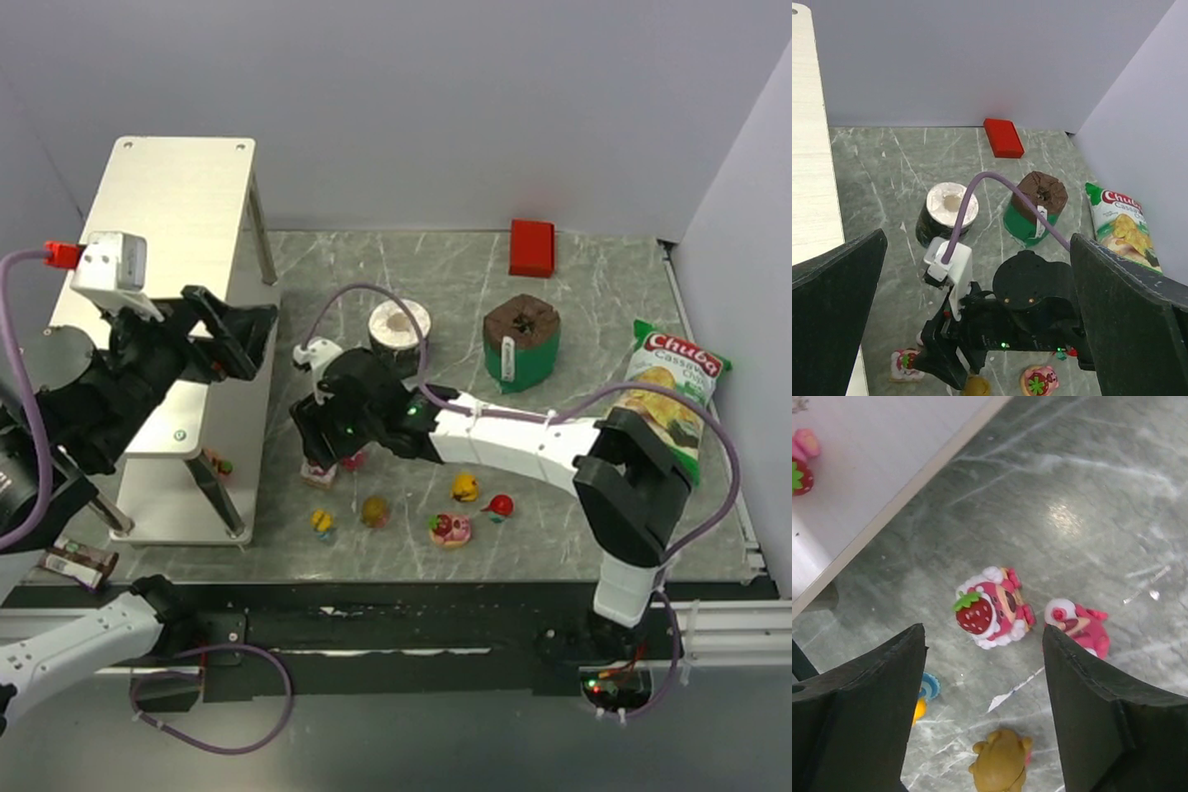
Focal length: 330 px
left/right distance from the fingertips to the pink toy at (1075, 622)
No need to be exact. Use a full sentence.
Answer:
The lateral offset of the pink toy at (1075, 622) from the gripper fingertips is 5 centimeters right.
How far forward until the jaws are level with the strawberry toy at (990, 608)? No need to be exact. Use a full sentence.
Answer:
Counting only the direction the gripper points, the strawberry toy at (990, 608) is ahead of the jaw tips by 3 centimeters.
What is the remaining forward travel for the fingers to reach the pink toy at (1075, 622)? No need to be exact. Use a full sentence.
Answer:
Along where the gripper points, the separation between its tips and the pink toy at (1075, 622) is 3 centimeters.
